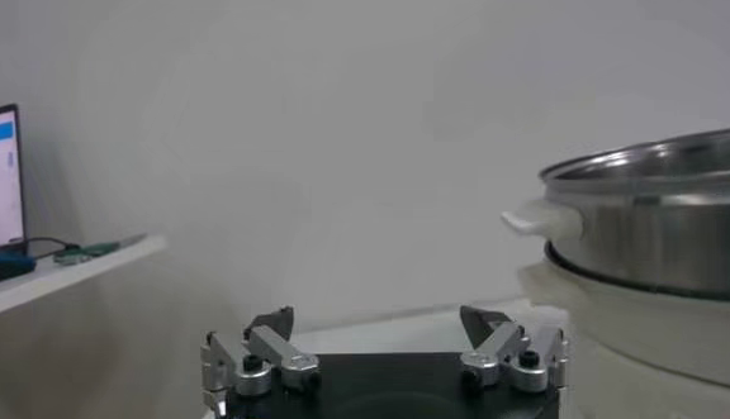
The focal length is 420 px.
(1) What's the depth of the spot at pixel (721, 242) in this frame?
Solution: The spot at pixel (721, 242) sits about 232 millimeters away.
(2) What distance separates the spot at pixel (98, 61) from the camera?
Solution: That's 687 millimeters.
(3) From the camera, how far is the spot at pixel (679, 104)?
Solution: Close to 597 millimeters.
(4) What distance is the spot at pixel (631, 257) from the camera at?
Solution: I'd say 274 millimeters.
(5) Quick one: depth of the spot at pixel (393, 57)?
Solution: About 631 millimeters.
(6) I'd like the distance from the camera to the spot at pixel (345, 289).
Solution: Estimated at 692 millimeters.
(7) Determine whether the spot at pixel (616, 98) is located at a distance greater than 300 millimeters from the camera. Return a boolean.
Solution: true
